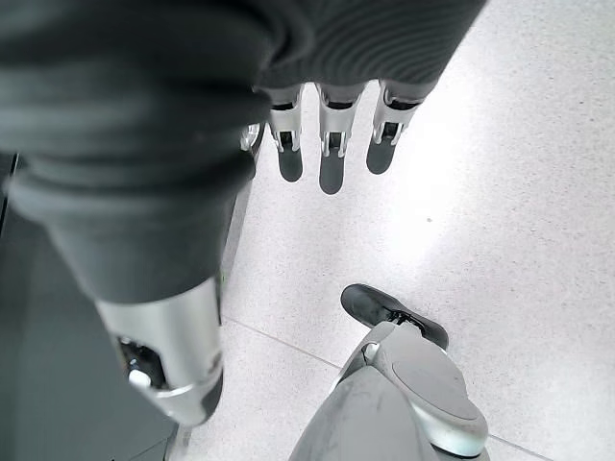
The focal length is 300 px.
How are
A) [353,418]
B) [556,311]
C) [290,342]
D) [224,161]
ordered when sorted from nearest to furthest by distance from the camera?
[224,161] < [353,418] < [556,311] < [290,342]

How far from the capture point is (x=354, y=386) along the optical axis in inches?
7.48

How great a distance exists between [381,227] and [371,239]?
0.102 feet

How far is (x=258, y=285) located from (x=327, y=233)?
0.203 metres

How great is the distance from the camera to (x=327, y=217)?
2.086 feet

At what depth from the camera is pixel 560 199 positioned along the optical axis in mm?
478

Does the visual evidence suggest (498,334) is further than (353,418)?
Yes

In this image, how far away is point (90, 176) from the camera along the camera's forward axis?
0.052 meters

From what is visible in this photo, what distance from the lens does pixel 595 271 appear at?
45.3cm

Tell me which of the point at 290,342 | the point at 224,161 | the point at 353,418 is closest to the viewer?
the point at 224,161

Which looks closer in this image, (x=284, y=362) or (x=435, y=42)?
(x=435, y=42)

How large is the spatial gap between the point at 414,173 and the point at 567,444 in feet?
1.600

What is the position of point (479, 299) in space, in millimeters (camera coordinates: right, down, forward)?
(313, 91, 512)

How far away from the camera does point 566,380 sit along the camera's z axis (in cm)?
45.5

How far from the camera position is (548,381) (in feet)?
1.524

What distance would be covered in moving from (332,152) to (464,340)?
49.0 cm

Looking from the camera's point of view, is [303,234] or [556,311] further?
[303,234]

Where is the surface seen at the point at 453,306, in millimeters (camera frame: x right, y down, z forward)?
(277, 107, 527)

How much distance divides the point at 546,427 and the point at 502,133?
1.556 feet

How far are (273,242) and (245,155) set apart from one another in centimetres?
62.5

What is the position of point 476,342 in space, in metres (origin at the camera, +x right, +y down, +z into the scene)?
(0.306, 0.162, 0.508)

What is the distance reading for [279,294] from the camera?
672mm

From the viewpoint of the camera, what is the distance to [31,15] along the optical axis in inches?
1.61
